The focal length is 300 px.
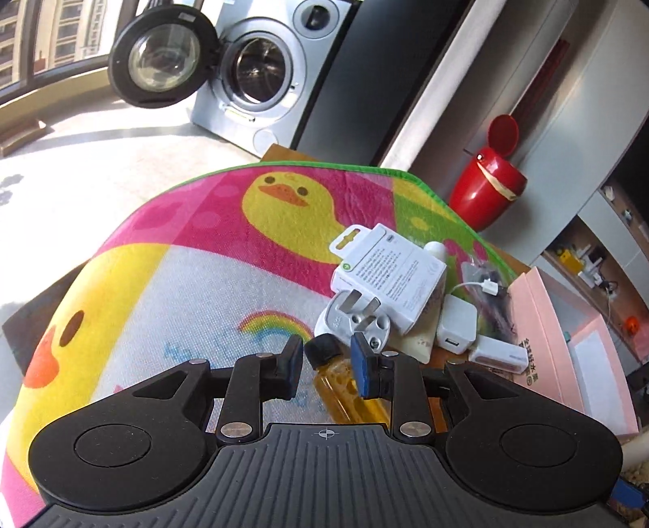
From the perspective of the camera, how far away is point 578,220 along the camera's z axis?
57.76 inches

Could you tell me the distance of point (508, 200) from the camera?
1.031 meters

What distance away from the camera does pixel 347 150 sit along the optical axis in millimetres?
1179

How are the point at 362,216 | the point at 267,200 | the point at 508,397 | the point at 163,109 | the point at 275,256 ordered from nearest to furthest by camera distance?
the point at 508,397
the point at 275,256
the point at 267,200
the point at 362,216
the point at 163,109

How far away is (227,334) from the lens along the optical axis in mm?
173

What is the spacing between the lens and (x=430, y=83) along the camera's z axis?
0.896 metres

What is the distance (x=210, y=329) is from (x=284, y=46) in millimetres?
1236

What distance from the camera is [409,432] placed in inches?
2.39

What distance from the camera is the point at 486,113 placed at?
1.057 metres

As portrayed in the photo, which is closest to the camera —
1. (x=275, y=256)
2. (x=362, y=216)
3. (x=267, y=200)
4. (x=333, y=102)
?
(x=275, y=256)

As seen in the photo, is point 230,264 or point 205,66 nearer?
point 230,264

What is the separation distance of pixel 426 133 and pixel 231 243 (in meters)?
1.029

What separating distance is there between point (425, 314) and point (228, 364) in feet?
0.509

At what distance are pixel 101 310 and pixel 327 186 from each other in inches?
10.10

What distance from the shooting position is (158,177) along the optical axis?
40.92 inches

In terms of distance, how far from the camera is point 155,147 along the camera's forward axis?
3.761 feet

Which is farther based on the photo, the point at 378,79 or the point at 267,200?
the point at 378,79

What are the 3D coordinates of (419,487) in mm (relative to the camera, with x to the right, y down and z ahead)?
(18, 42, 44)

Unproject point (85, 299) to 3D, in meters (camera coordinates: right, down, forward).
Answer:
(-0.176, 0.023, 0.171)

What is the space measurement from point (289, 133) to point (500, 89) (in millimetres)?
946

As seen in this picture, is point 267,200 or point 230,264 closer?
point 230,264

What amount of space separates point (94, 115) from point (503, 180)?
6.611ft

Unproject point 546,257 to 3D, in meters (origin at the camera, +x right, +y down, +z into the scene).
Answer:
(1.322, -0.064, 1.465)
